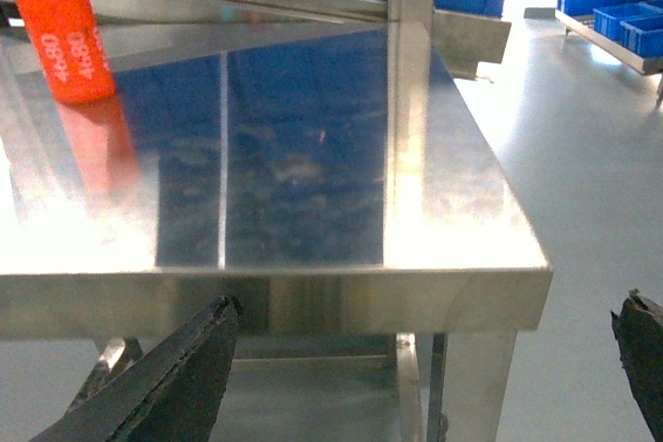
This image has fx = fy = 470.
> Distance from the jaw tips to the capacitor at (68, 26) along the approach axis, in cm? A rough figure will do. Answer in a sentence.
The fingertips would come level with the capacitor at (68, 26) after a forward move of 29 centimetres.
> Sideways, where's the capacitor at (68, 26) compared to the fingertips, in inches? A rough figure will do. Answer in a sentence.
To be in line with the capacitor at (68, 26), the fingertips should slide 10 inches left.
